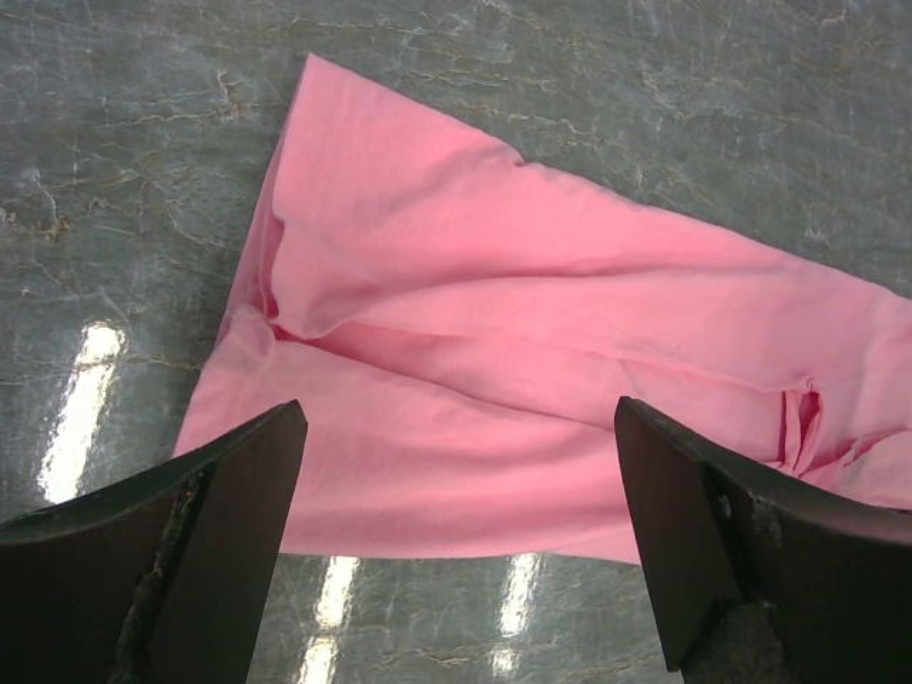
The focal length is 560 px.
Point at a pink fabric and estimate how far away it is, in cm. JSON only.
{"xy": [458, 302], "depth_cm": 27.8}
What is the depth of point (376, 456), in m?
0.268
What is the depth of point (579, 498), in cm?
31.4
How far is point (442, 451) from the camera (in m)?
0.280
